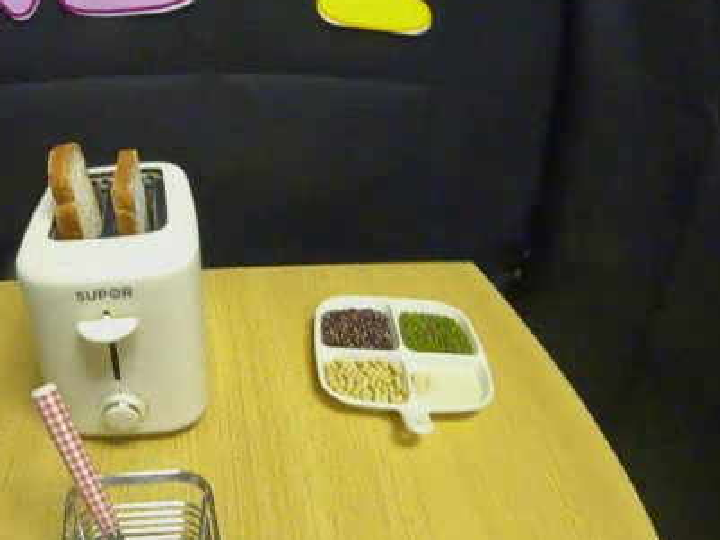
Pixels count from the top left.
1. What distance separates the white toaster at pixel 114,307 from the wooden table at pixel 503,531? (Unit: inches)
around 12.6 in
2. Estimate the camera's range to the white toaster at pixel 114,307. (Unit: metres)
around 0.337 m
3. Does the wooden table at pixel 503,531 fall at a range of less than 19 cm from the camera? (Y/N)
N
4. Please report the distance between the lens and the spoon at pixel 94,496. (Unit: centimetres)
around 24.3 cm
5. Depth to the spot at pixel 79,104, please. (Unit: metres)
around 0.603 m
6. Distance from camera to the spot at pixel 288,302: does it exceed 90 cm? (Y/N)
N
